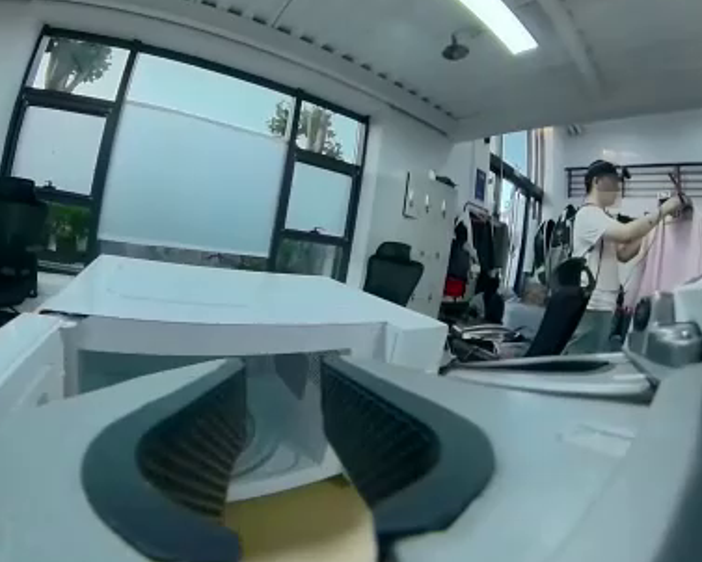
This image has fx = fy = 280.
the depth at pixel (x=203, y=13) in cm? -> Roughly 145 cm from the viewpoint.
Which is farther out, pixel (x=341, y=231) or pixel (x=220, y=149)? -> pixel (x=341, y=231)
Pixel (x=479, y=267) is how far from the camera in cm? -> Around 378 cm.
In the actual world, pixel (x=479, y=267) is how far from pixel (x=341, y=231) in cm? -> Roughly 199 cm.
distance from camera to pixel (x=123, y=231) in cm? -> Its depth is about 176 cm.
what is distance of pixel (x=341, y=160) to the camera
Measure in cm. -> 284 cm.
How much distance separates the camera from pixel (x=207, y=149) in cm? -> Somewhere near 203 cm.
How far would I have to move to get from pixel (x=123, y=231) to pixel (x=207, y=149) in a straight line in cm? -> The distance is about 103 cm.
